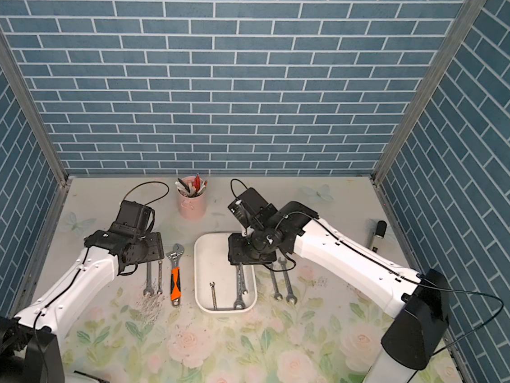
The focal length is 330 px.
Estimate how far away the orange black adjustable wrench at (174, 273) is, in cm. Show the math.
Opposite edges: (173, 303), (176, 243)
Physical span ≈ 18.6 cm
Span in pixels = √((176 − 173)² + (303 − 243)²) = 60 px
Distance = focal length × physical span ÷ span in pixels = 330 × 18.6 ÷ 60 = 102.3 cm
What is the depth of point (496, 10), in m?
0.764
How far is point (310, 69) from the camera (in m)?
0.949
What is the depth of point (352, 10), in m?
0.835
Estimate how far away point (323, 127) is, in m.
1.104
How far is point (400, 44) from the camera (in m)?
0.904
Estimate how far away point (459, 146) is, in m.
0.875
